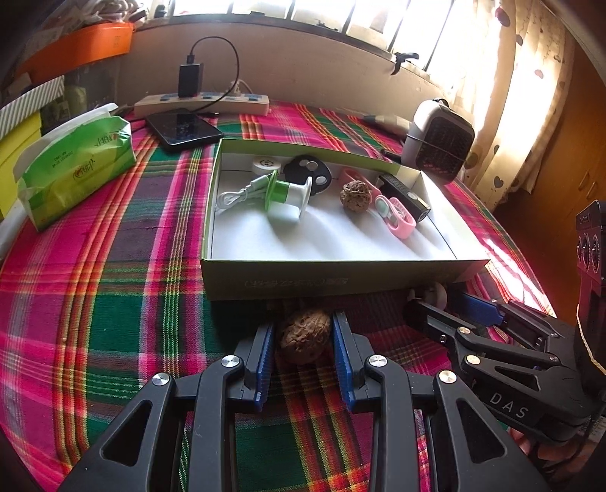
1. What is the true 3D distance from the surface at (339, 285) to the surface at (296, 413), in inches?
roughly 3 in
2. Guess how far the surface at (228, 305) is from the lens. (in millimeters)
That's 128 mm.
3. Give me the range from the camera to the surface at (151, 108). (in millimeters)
Depth: 282 mm.
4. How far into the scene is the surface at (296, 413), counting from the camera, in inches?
It's roughly 4 in from the lens.
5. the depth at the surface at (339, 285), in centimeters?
Depth: 13 cm.
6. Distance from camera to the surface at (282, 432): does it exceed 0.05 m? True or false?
True.
